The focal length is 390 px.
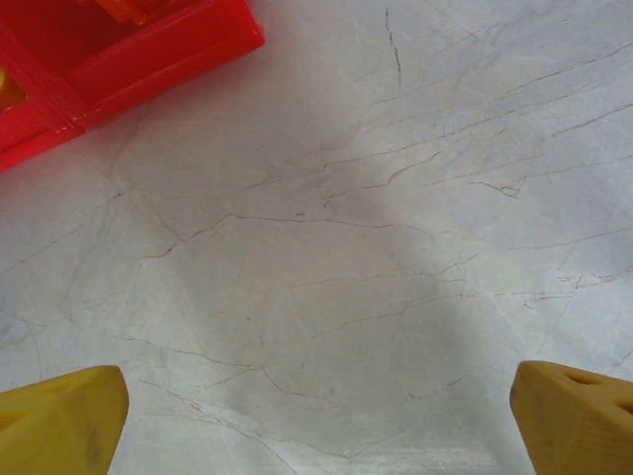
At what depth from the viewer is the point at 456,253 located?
18.2cm

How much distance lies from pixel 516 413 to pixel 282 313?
0.132 m

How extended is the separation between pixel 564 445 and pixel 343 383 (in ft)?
0.418

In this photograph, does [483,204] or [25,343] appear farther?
[25,343]

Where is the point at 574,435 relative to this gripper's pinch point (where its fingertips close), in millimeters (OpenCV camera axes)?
(48, 2, -20)

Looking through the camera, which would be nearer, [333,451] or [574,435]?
[574,435]

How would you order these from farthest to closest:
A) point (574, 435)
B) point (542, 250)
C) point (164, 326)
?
point (164, 326) > point (542, 250) > point (574, 435)

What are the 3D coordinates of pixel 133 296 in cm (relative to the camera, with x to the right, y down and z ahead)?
(-11.1, 3.6, 24.1)

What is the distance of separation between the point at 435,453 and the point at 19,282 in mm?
290

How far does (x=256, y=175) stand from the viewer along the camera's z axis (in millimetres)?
219

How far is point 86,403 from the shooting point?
0.259 feet

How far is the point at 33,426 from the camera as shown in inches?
2.54

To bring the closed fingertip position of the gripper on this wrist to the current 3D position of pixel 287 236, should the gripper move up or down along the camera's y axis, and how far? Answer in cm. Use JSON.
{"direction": "up", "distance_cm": 3.7}

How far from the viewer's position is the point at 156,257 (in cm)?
23.7

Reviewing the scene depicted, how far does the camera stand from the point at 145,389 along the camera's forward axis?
0.233 meters

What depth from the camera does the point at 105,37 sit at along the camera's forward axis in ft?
0.782

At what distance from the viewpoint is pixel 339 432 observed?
19.3 cm

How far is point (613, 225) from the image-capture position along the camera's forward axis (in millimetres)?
162

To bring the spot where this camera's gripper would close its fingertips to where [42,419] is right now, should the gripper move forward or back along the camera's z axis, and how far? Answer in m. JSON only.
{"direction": "back", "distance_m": 0.026}

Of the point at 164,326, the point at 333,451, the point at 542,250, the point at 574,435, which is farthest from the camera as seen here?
the point at 164,326

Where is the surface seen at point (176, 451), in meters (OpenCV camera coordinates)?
(-0.078, 0.123, 0.223)

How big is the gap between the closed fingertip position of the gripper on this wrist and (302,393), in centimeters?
11.8

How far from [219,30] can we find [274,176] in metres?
0.076

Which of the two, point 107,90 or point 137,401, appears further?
point 137,401

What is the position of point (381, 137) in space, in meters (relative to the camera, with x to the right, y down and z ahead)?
(0.035, -0.052, 0.197)

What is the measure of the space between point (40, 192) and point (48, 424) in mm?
261

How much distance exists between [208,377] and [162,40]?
0.178m
